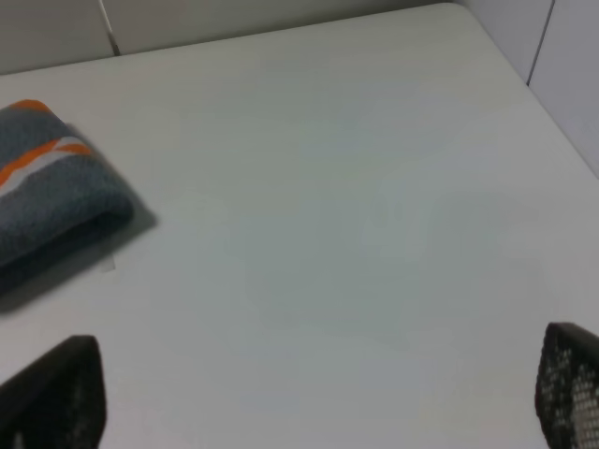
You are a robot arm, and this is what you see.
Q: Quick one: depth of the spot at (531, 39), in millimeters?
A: 570 mm
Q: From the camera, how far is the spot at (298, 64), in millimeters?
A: 625 mm
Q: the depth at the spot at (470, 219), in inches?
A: 18.9 in
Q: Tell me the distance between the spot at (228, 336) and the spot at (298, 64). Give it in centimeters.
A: 33.4 cm
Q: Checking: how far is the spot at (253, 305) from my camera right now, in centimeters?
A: 43.4 cm
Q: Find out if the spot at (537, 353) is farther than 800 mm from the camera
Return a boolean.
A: False
